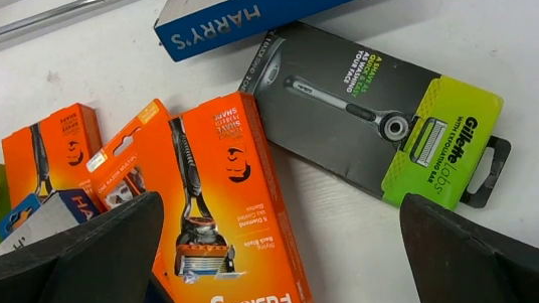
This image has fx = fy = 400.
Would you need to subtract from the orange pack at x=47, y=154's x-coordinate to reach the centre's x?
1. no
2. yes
1. no
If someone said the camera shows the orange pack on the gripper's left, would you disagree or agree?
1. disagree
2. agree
2. agree
